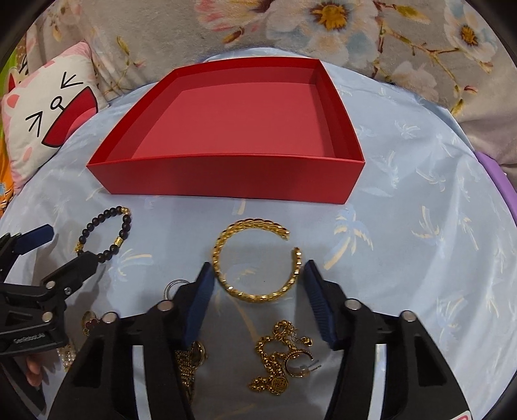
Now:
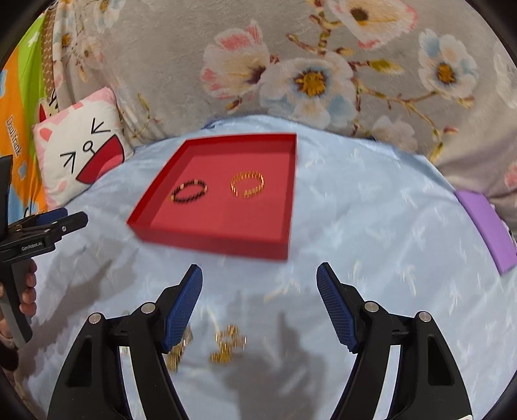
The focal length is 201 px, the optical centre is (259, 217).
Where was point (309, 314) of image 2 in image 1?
[394, 280]
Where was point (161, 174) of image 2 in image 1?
[141, 104]
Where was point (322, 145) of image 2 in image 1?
[345, 79]
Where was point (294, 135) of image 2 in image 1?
[317, 60]
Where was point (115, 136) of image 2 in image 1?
[88, 88]
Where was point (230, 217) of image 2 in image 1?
[244, 146]
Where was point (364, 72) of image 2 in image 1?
[389, 14]
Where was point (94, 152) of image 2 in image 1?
[63, 108]
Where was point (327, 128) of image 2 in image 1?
[344, 66]
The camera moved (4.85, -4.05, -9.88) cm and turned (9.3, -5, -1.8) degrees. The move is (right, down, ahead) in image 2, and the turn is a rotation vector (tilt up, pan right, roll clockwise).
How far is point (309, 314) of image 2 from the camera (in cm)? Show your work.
Match in image 1: (394, 280)
Lens distortion: too large to triangulate
Depth ≈ 19.4 cm
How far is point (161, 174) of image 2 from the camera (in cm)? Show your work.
Match in image 1: (141, 104)
Lens distortion: too large to triangulate
Depth ≈ 33.4 cm
